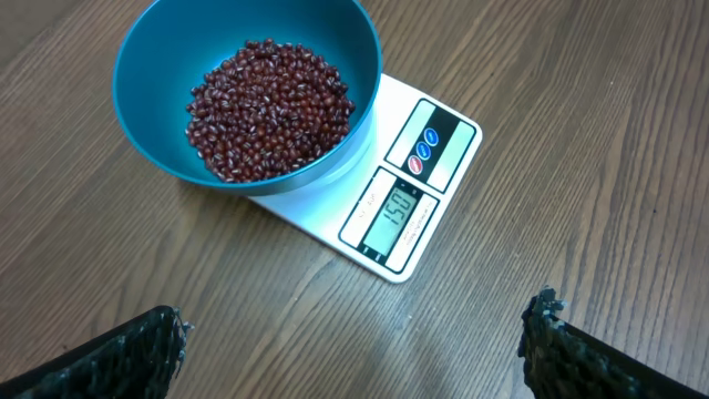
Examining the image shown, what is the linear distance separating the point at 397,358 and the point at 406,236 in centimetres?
8.9

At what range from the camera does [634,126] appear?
31.8 cm

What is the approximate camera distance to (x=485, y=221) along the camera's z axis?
29.4 centimetres

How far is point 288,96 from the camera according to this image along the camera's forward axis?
0.867ft

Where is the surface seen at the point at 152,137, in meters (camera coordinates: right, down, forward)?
(-0.131, -0.040, 0.229)

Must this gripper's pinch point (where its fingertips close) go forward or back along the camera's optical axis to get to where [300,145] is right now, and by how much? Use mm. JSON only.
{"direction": "forward", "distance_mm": 161}

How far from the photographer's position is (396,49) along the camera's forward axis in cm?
34.9

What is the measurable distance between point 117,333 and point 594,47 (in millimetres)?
429

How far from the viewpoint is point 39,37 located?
14.25 inches

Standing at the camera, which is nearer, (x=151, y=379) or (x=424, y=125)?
(x=151, y=379)

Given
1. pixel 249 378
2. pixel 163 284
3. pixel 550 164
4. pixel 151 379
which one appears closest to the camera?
pixel 151 379

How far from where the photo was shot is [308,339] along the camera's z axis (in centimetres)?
26.7

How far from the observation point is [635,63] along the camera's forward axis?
0.34 m

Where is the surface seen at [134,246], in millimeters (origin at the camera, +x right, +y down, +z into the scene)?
(-182, 37, 292)

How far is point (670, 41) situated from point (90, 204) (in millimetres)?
557

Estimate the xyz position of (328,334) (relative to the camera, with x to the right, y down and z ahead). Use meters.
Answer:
(-0.021, 0.099, 0.268)

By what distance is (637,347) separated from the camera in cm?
26.1

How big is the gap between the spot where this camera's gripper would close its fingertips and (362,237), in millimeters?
176

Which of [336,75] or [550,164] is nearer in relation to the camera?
[336,75]

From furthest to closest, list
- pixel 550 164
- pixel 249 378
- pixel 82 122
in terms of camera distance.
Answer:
pixel 82 122
pixel 550 164
pixel 249 378

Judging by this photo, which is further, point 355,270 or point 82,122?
point 82,122

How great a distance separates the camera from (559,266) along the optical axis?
0.28 m

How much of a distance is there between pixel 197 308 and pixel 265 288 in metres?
0.05

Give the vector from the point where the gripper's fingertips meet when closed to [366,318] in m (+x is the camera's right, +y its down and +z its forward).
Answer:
(0.008, 0.055, 0.176)

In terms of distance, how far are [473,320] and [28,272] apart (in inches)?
13.97

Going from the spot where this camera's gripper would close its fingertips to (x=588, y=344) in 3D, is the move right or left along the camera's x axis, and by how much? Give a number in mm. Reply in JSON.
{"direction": "right", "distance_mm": 49}

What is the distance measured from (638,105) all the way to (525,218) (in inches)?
6.27
